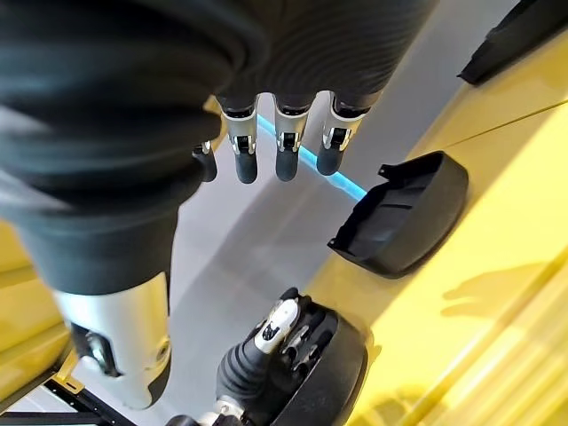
Does the surface at (216, 40) lie beyond 3.3 inches of the camera?

no

Which is the more distant of the surface at (560, 383) and the surface at (153, 236)?

surface at (560, 383)

Okay, the surface at (111, 177) versus the surface at (332, 152): which one's closer to the camera?

surface at (111, 177)

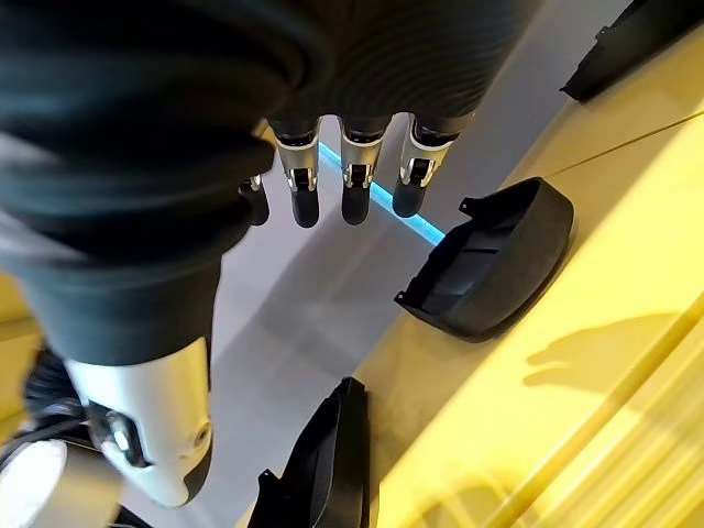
Does the surface at (326, 110) lie beyond 5 inches of the camera?

no

Which is the more distant of the surface at (403, 108) and the surface at (333, 495)?

surface at (333, 495)

Okay, the surface at (230, 19) versus the surface at (359, 262): which one's closer to the camera?

surface at (230, 19)

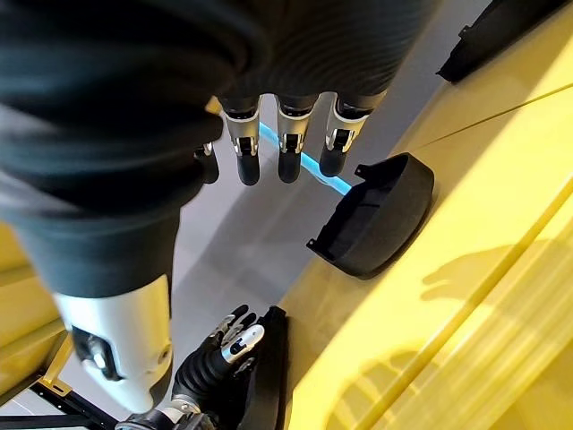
Does the surface at (248, 88) lie beyond 2 inches of the camera?

yes

Which is the more distant of the surface at (337, 398) and the surface at (101, 326)?

surface at (337, 398)

Okay, the surface at (463, 56) versus the surface at (355, 250): which one's closer to the camera?

surface at (355, 250)

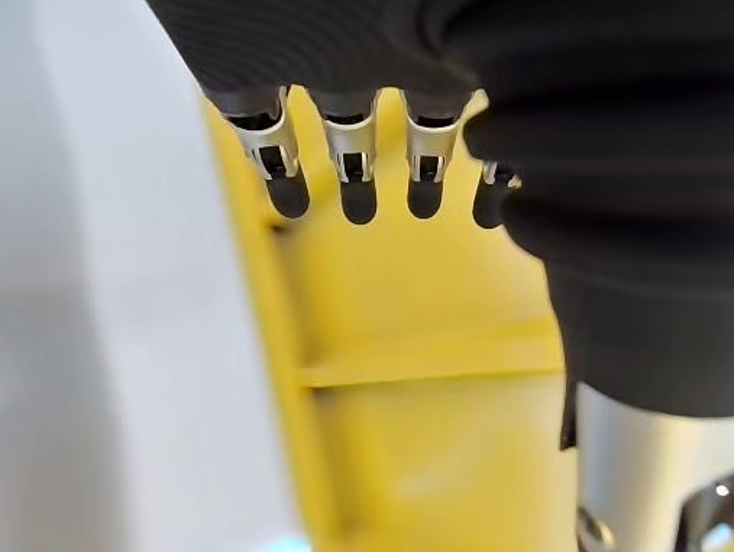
Does the surface at (617, 248) lie beyond 3 inches of the camera?

no

Which is the more distant of the surface at (20, 461) and the surface at (594, 6)?

surface at (20, 461)

Okay, the surface at (186, 265) versus the surface at (594, 516): which one's closer to the camera?

surface at (594, 516)

